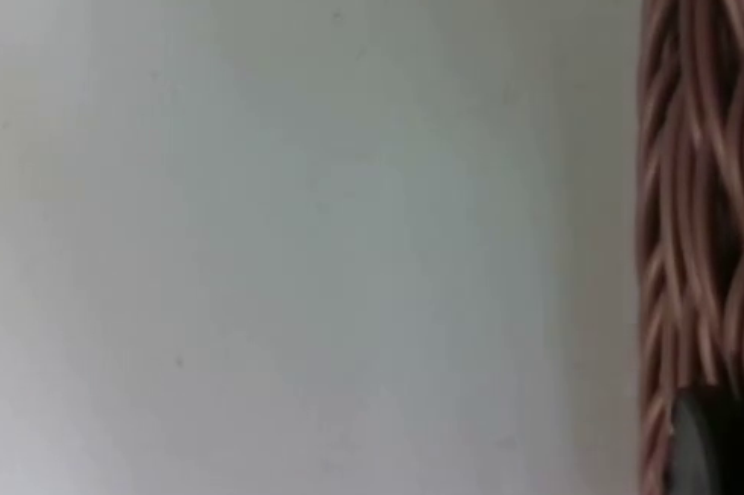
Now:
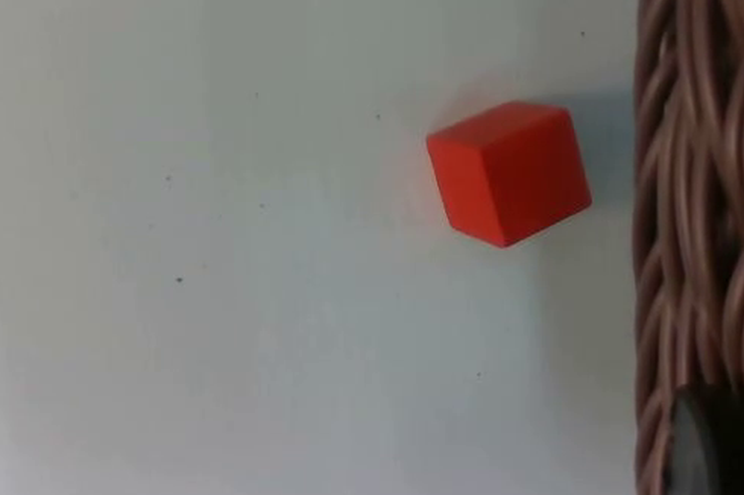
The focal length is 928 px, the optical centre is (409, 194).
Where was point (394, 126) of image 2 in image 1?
out of view
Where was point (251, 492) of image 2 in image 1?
out of view
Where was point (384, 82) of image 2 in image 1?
out of view
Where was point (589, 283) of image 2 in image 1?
out of view
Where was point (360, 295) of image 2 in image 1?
out of view
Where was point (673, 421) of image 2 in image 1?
on the gripper
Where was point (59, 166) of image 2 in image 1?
out of view
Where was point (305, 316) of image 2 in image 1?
out of view
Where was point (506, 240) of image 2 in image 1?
out of view
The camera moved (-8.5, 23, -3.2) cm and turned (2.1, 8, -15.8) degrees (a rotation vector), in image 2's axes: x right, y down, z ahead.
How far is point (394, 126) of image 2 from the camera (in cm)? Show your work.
Same point in image 1: out of view, so can't triangulate
Depth ≈ 25.2 cm
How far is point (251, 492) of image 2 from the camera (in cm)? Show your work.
Same point in image 1: out of view, so can't triangulate
Depth ≈ 24.9 cm
